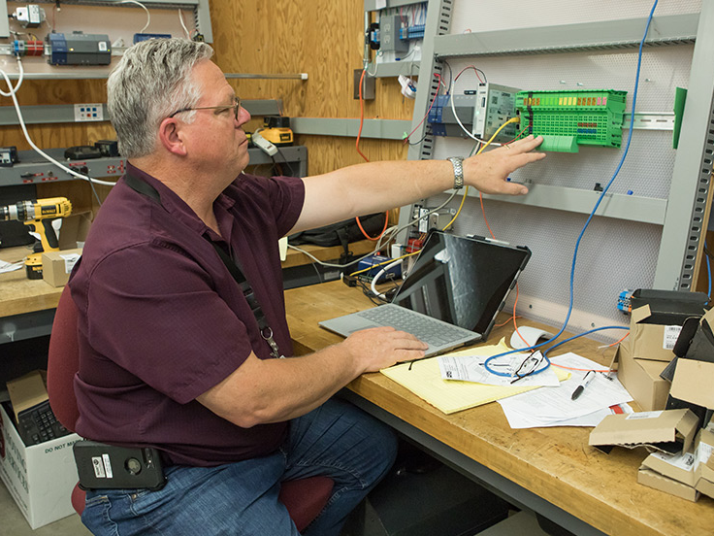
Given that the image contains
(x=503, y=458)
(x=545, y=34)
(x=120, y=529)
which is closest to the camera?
(x=503, y=458)

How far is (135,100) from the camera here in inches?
51.5

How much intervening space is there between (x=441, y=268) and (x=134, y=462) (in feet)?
2.98

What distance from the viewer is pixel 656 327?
3.95 feet

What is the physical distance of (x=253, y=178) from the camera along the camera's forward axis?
1668 mm

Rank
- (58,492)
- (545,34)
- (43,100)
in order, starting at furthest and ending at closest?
(43,100) → (58,492) → (545,34)

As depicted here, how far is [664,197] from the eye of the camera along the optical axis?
1.44 m

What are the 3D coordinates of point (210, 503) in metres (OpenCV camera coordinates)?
(-0.29, 0.47, 1.31)

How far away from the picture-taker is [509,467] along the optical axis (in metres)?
1.07

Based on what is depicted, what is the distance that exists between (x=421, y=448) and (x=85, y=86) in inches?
83.3

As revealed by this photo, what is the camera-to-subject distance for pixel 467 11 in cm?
187

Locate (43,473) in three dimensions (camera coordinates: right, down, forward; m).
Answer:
(-1.07, 0.70, 2.23)

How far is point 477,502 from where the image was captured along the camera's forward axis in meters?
1.85

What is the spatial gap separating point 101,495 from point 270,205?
0.77 metres

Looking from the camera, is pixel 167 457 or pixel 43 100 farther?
pixel 43 100

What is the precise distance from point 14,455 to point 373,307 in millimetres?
1500

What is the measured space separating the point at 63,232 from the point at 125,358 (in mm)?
1628

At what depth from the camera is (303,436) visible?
64.3 inches

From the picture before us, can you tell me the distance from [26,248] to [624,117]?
2243mm

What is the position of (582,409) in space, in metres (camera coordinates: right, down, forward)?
(0.43, 0.27, 1.20)

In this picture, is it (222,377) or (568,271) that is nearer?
(222,377)

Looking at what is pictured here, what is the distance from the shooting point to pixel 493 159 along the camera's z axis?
167cm

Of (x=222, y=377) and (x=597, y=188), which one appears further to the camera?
(x=597, y=188)
